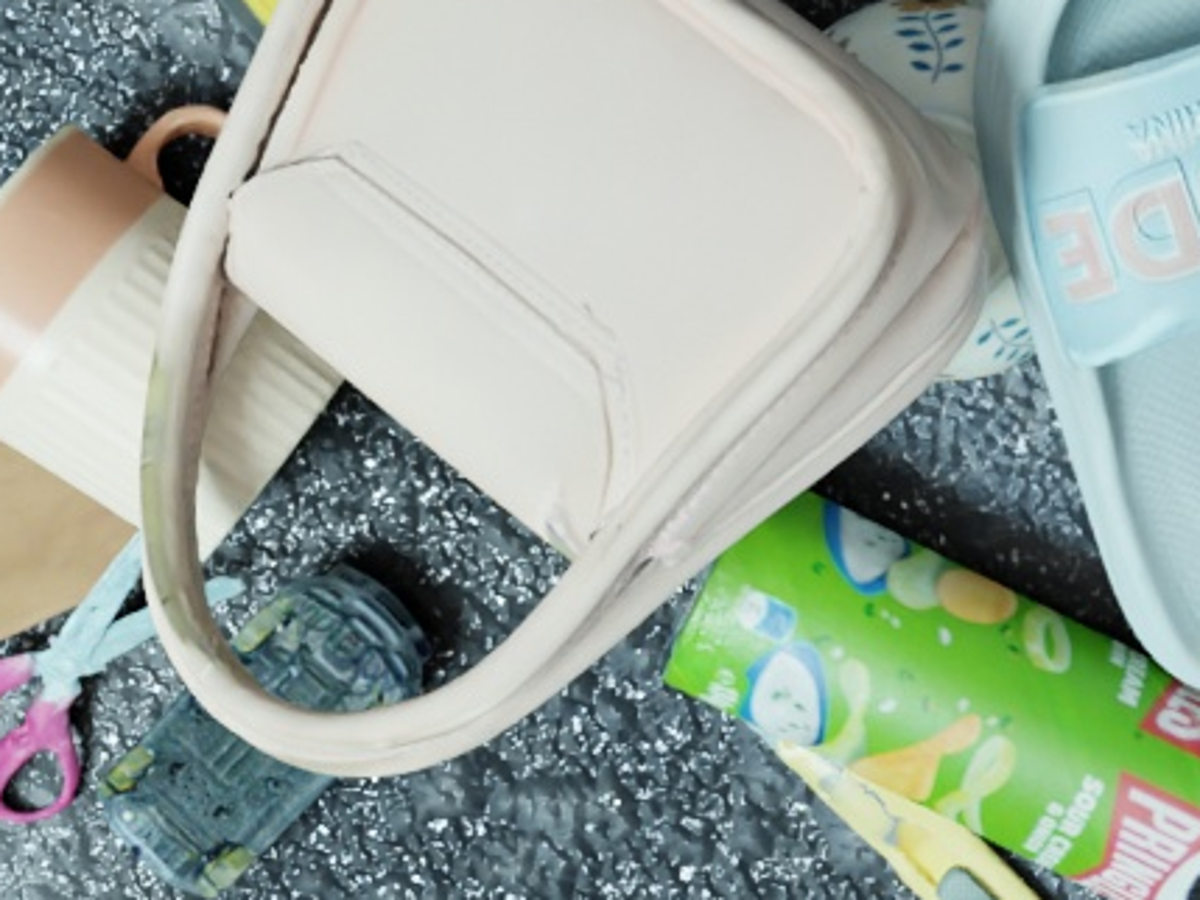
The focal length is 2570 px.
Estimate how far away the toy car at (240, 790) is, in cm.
77.9
